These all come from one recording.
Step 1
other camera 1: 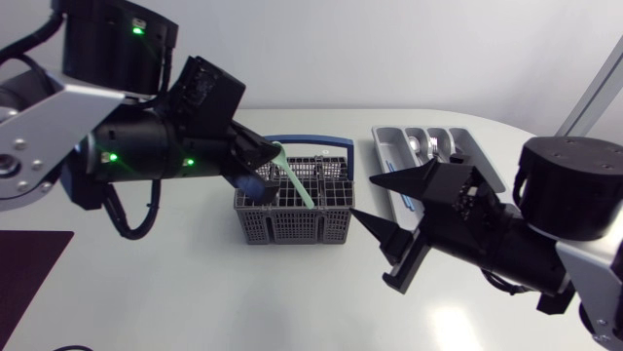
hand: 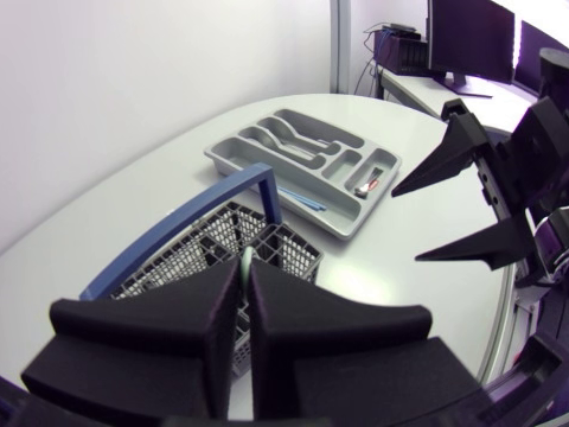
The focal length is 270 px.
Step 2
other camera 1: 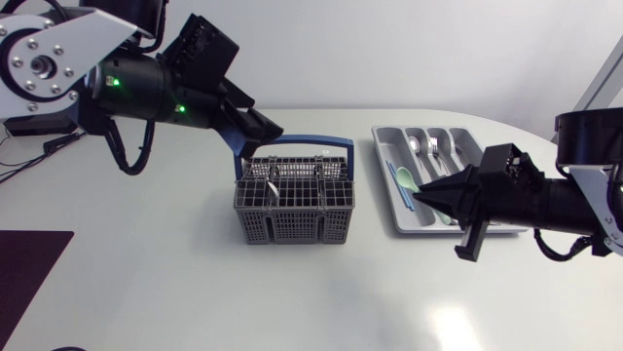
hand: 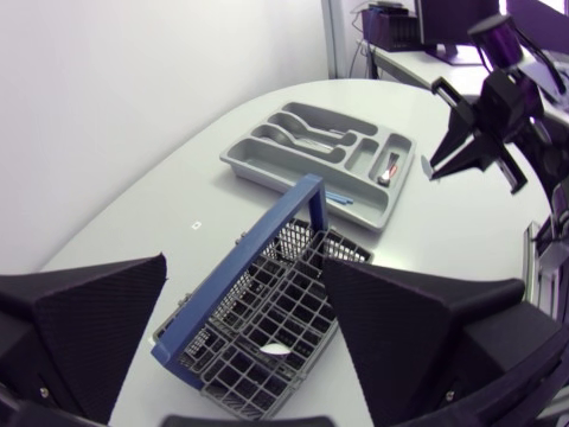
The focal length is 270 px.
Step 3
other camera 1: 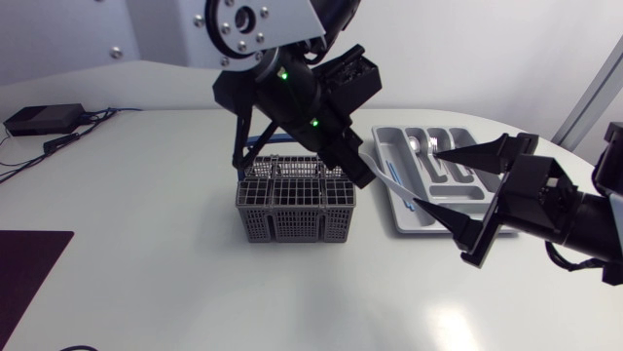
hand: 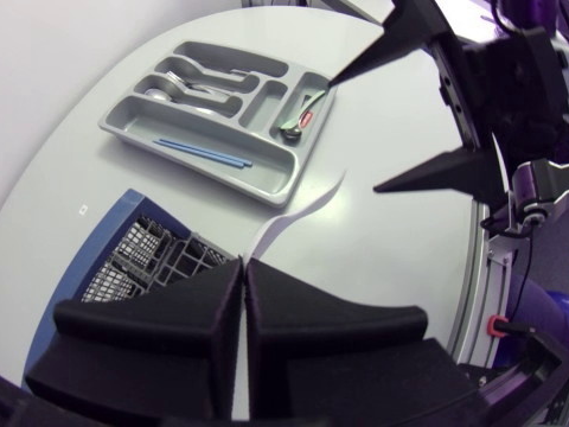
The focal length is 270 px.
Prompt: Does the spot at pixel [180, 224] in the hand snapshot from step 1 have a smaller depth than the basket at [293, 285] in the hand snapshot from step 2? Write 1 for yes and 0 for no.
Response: 1

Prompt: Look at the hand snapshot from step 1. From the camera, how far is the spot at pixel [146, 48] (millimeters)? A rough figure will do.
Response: 518

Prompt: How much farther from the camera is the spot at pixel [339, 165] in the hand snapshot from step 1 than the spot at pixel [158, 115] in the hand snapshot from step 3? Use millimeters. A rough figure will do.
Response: 144

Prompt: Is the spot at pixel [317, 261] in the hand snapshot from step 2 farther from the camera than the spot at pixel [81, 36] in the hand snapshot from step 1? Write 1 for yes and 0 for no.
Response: 0

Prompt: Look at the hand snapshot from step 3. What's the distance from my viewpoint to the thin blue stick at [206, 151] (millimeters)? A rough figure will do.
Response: 411

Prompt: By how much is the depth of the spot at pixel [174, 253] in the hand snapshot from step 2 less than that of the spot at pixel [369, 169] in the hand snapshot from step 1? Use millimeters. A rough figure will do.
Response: 120

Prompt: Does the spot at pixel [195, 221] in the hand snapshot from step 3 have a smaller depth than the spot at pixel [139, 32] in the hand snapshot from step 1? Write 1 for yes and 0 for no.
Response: 1

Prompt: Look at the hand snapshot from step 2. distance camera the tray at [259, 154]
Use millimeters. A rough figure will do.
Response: 594

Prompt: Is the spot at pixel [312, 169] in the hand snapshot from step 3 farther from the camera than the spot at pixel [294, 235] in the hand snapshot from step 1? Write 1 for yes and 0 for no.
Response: 1

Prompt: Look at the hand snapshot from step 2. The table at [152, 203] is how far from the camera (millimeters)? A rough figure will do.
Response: 555

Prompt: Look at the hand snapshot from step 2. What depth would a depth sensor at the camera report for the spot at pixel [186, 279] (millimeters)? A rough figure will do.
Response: 422

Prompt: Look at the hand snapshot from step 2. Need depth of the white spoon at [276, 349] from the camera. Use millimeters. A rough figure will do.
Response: 228

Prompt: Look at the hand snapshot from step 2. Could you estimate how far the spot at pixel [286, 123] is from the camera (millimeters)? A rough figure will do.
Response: 656

